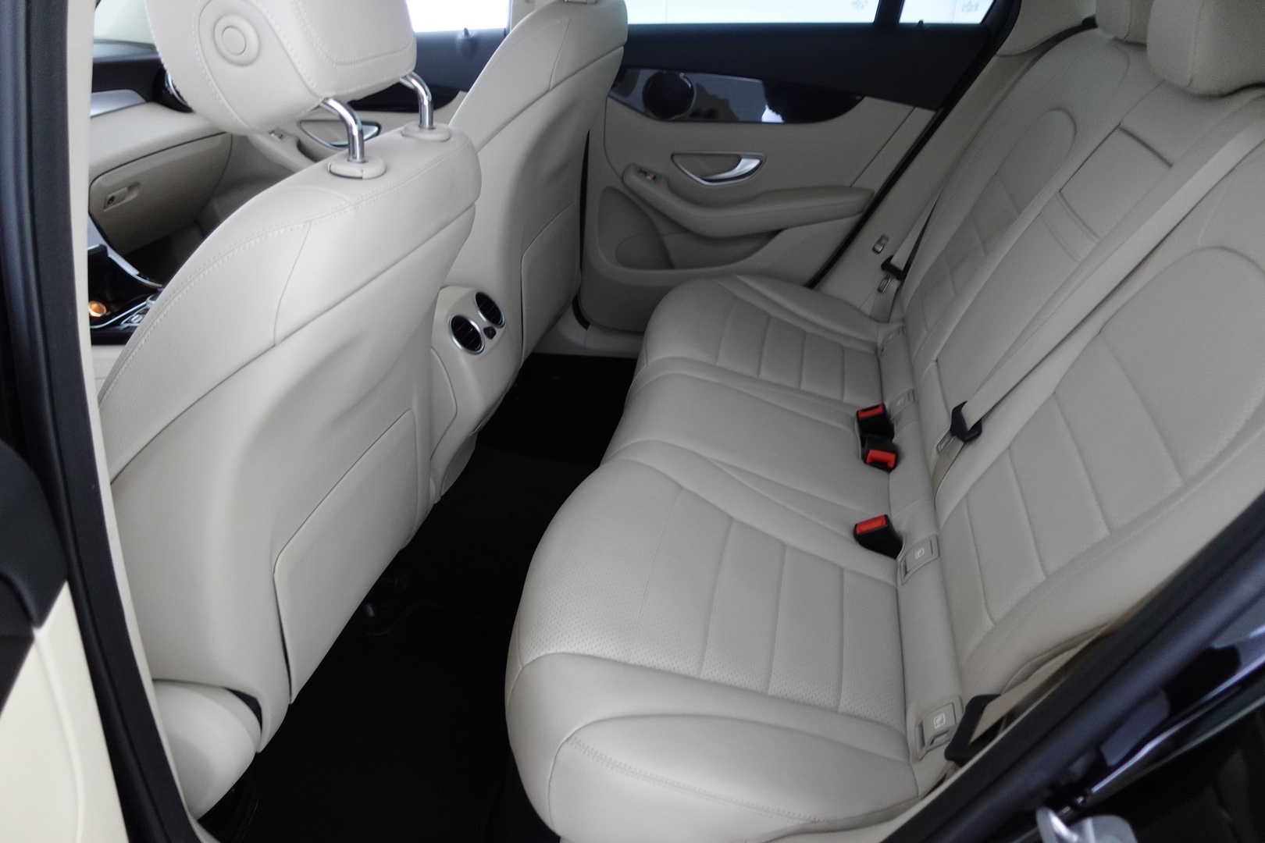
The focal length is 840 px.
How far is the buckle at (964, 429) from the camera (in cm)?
119.5
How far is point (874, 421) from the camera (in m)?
1.433
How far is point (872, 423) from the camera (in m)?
1.433
